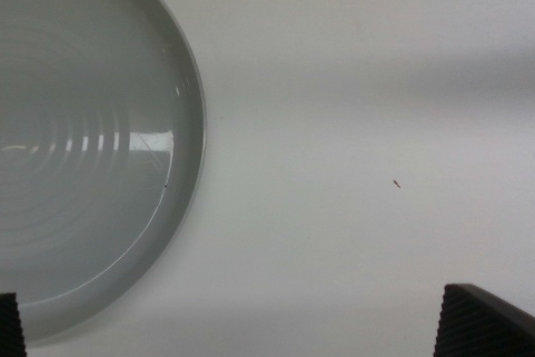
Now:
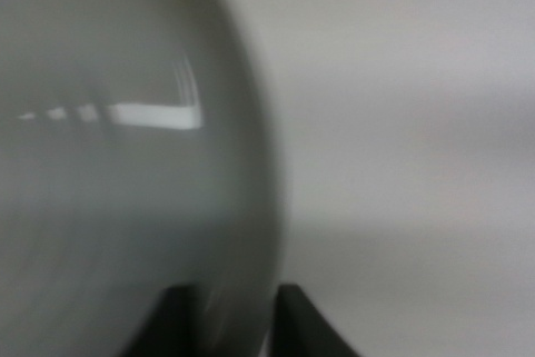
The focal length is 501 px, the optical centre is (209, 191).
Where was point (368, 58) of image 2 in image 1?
[273, 52]
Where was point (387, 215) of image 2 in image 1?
[292, 137]
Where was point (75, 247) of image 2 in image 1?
[120, 166]
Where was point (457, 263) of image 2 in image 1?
[333, 160]
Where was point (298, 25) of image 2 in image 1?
[233, 38]
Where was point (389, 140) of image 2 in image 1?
[289, 96]
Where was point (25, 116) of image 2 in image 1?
[88, 97]
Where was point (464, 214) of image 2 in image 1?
[335, 133]
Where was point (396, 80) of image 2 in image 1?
[290, 63]
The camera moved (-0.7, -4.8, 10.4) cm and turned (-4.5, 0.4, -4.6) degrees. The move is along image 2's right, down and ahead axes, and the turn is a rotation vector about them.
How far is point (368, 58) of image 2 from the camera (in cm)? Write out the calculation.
Same point in image 1: (273, 52)
Lens distortion: small
With the camera's turn undone = (273, 52) rotated by (4.5, -0.4, 4.6) degrees = (284, 14)
Disparity in x = 284 - 368 = -84 px
Pixels from centre = 284 - 209 = 75 px
Depth = (focal length * move right - pixels from centre * move ahead) / disparity = (501 * (-0.7) - 75 * 10.4) / (-84) = (-350.7 - 780) / (-84) = -1130.7 / (-84) = 13.5 cm
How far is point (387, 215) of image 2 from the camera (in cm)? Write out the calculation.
Same point in image 1: (292, 137)
Lens distortion: small
With the camera's turn undone = (292, 137) rotated by (4.5, -0.4, 4.6) degrees = (295, 104)
Disparity in y = 104 - 215 = -111 px
Pixels from centre = 104 - 191 = -87 px
Depth = (focal length * move down - pixels from centre * move ahead) / disparity = (501 * (-4.8) - (-87) * 10.4) / (-111) = (-2404.8 - (-904.8)) / (-111) = -1500 / (-111) = 13.5 cm
